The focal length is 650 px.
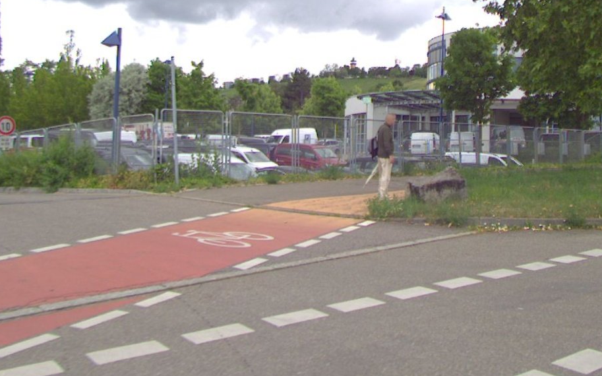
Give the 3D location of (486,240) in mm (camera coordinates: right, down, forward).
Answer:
(2572, 685, 9151)

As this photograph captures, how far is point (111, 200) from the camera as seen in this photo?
490 inches

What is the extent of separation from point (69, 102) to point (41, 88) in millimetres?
8846

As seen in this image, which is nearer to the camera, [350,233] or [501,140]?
[350,233]

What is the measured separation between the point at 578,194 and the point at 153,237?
7524 mm

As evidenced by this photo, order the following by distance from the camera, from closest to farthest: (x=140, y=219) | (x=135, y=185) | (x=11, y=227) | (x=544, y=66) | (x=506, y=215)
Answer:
(x=11, y=227) < (x=140, y=219) < (x=506, y=215) < (x=135, y=185) < (x=544, y=66)

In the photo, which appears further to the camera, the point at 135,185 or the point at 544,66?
the point at 544,66

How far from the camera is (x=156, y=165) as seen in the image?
14828 mm

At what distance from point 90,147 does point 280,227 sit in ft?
30.8

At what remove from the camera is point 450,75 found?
3941 cm

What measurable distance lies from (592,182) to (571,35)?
15.4 feet

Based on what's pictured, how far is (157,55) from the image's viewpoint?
218 feet

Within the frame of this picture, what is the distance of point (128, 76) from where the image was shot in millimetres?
62908

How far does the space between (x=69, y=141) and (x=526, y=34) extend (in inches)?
521

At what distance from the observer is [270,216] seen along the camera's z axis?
10683 millimetres

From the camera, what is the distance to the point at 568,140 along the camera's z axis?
3494cm

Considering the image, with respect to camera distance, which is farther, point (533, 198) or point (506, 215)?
point (533, 198)

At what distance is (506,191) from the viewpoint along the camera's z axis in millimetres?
12029

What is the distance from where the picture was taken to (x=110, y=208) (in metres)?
11.1

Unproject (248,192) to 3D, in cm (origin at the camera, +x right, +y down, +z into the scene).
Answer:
(-109, 8, 1368)

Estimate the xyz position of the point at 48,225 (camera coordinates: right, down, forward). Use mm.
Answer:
(-3519, 494, 9202)

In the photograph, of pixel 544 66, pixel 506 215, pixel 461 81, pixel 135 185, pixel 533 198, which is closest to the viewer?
pixel 506 215

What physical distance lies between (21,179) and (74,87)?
5712 centimetres
